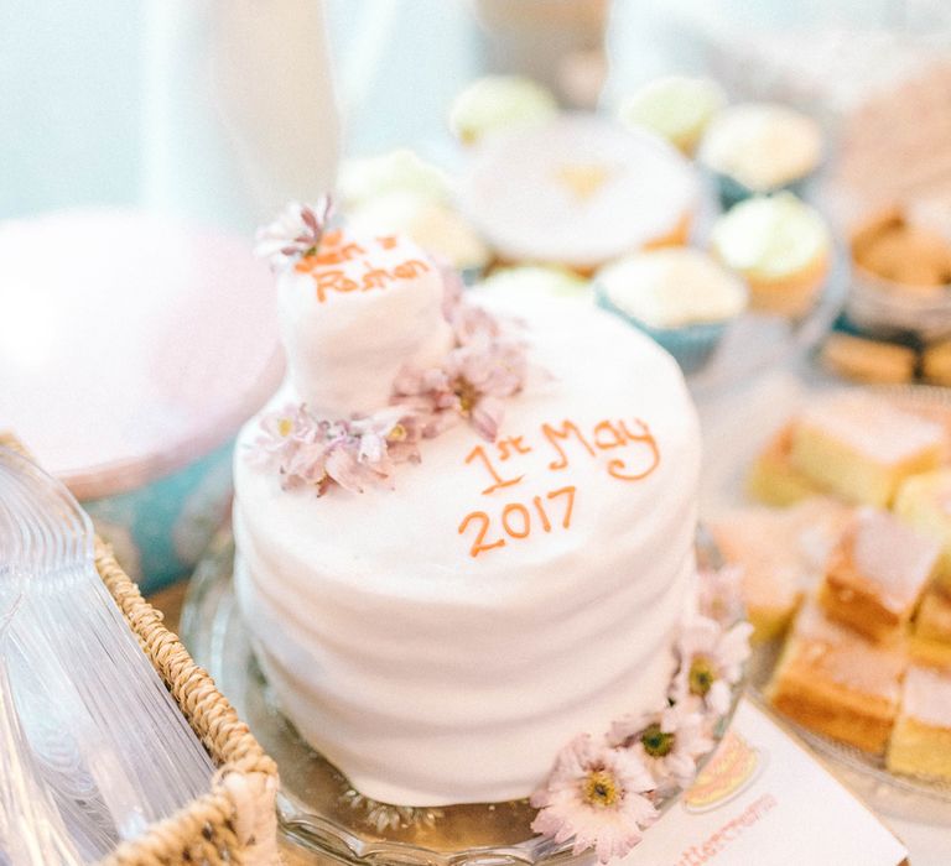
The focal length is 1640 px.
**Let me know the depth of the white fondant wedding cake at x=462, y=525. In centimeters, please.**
About 65.7cm.

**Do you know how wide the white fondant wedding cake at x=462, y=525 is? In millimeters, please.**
About 195mm.

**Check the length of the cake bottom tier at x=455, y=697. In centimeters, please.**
About 16.3cm.

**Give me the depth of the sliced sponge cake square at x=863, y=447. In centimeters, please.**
About 88.5cm.

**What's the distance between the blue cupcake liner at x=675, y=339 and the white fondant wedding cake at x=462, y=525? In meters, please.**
About 0.319m.

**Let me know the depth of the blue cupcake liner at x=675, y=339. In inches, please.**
About 36.9in.

